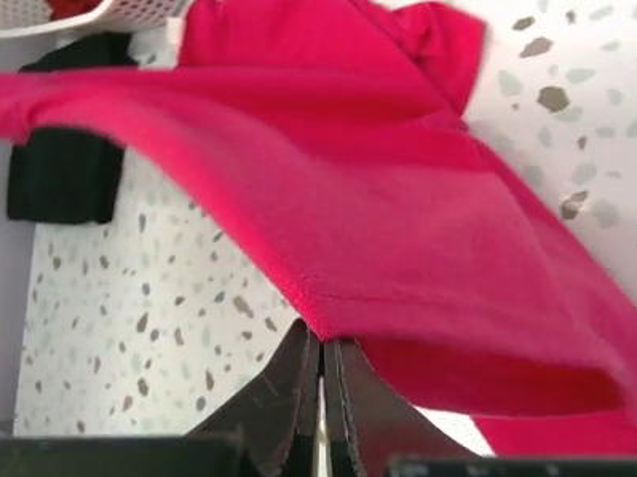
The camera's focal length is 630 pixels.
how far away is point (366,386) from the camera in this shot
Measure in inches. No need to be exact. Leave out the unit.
4

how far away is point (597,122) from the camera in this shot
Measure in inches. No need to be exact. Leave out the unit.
15

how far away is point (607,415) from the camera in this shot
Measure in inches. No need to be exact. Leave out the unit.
13

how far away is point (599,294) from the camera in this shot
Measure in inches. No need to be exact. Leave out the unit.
13

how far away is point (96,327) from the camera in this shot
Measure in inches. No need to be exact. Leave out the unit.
29

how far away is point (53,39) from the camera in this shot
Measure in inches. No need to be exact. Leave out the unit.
34

